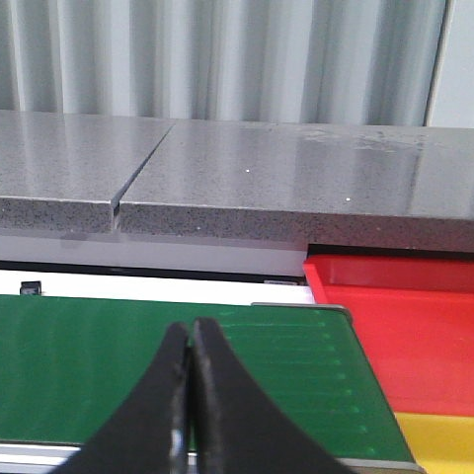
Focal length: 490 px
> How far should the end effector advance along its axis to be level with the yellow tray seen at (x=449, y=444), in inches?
6.4in.
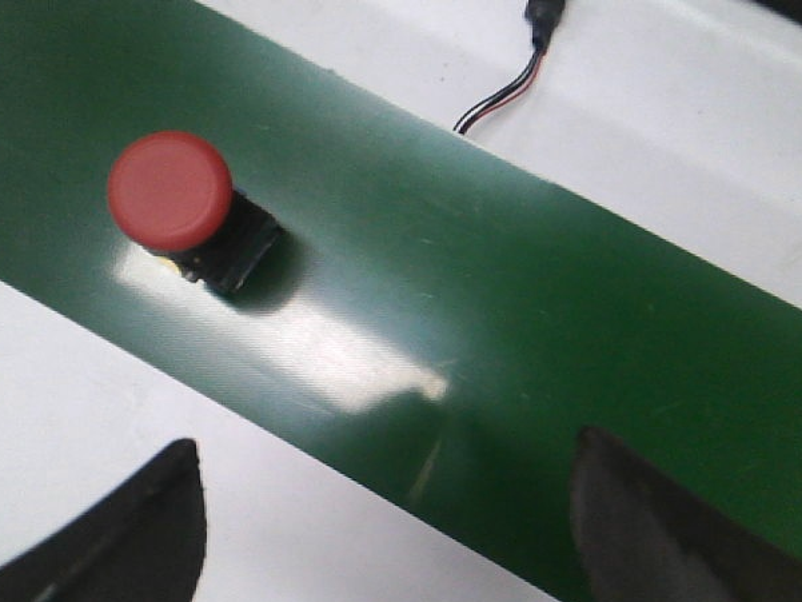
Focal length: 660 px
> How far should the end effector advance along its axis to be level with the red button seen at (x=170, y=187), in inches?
3.4in.
